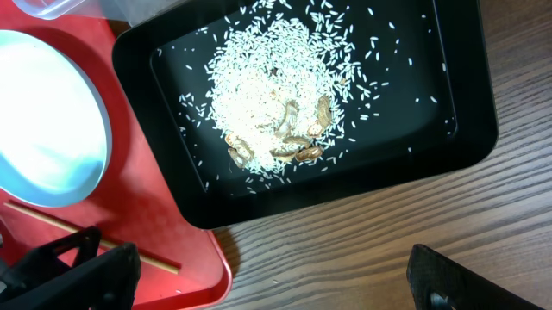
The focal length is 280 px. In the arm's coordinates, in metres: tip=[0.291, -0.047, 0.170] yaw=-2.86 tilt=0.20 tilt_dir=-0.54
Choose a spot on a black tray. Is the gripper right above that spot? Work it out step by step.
Black tray: at (410, 146)
Where the gripper would land: (300, 140)
Offset right in the picture ≈ 0.099 m
Offset up in the picture ≈ -0.003 m
Picture right, in the arm's axes = (cos(yaw), sin(yaw)) = (cos(-2.86), sin(-2.86)) = (-0.961, -0.278)
Picture up, in the arm's axes = (-sin(yaw), cos(yaw)) = (0.278, -0.961)
Move = offset right * picture right + offset up * picture up = 0.099 * (-0.961, -0.278) + (-0.003) * (0.278, -0.961) = (-0.096, -0.025) m
New position = tip + move = (0.291, -0.047) + (-0.096, -0.025) = (0.195, -0.072) m
Length of the move = sqrt((-0.096)^2 + (-0.025)^2) = 0.099 m
Lined up (within 0.02 m)? 0.099 >= 0.02, so no
